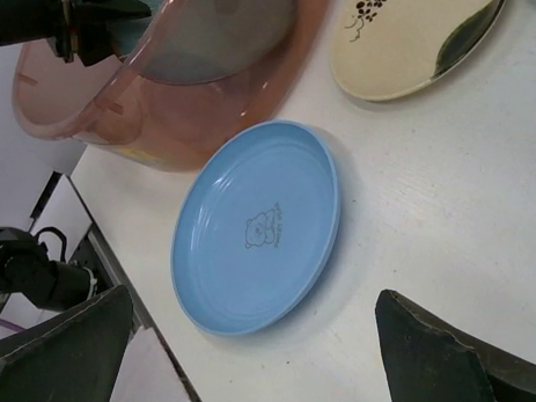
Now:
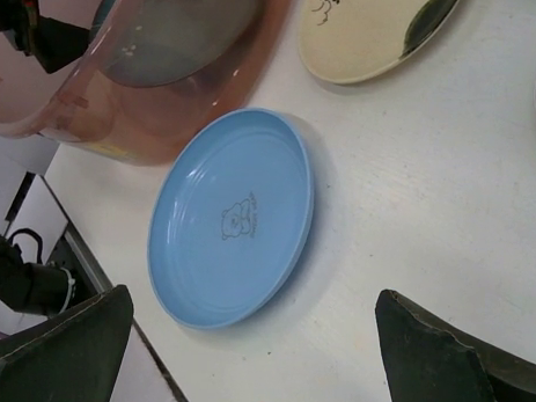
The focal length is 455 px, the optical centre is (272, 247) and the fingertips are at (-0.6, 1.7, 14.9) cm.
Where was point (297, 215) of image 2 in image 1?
[322, 227]
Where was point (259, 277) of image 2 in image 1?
[282, 287]
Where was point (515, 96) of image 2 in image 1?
out of view
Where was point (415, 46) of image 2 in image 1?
[446, 68]
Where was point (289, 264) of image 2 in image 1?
[313, 276]
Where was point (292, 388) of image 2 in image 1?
[309, 399]
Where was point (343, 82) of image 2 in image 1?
[373, 99]
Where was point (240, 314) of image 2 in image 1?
[260, 323]
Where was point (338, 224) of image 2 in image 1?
[363, 238]
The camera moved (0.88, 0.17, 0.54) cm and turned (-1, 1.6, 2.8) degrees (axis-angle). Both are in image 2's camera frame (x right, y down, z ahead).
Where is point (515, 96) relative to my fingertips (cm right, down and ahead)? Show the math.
Same point in image 1: out of view, so can't triangulate
Depth by eye ~ 28.0 cm
Right of the camera ~ 15.2 cm
Down from the camera ~ -9.4 cm
From the fingertips = (right, down, depth) - fingertips = (15.2, -9.4, 28.0) - (-0.6, 1.7, 14.9) = (15.8, -11.1, 13.1) cm
Would closing now pinch that exact spot? no
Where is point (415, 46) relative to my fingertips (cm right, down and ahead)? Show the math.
Same point in image 1: (446, 68)
Lens distortion: small
Corrected for the turn = (446, 68) rotated by (1, -1.6, -2.8) degrees = (424, 53)
Parallax in x = 424 - 415 = 9 px, too small to triangulate
Depth by eye ~ 32.3 cm
Right of the camera = (x - centre x) * depth / focal length = (415 - 272) * 32.3 / 455 = 10.2 cm
Down from the camera = (y - centre y) * depth / focal length = (46 - 247) * 32.3 / 455 = -14.3 cm
From the fingertips = (right, down, depth) - fingertips = (10.2, -14.3, 32.3) - (-0.6, 1.7, 14.9) = (10.8, -16.0, 17.4) cm
Would closing now pinch that exact spot? no
